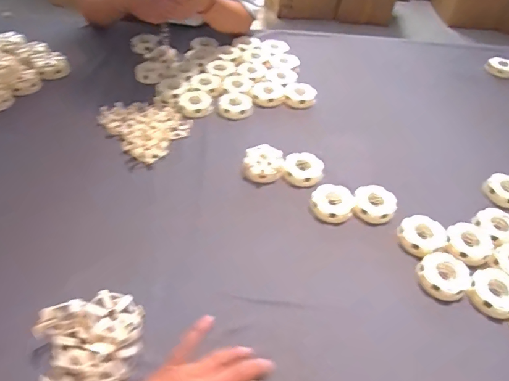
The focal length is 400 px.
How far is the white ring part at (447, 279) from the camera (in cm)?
56.6
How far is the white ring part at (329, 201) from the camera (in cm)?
64.9
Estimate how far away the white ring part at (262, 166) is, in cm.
69.0
